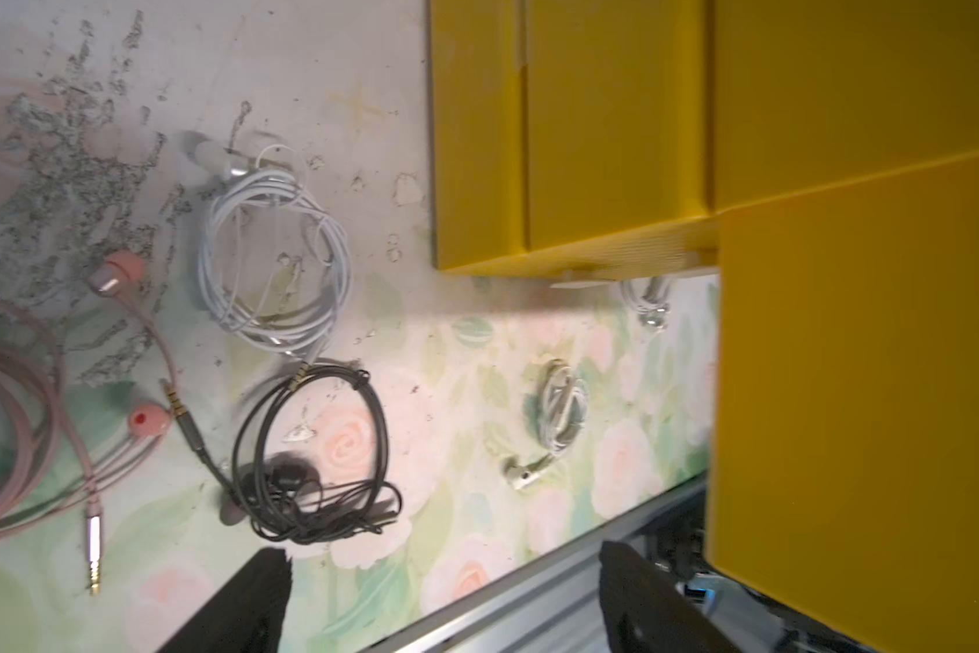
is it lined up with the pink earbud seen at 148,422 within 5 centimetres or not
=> no
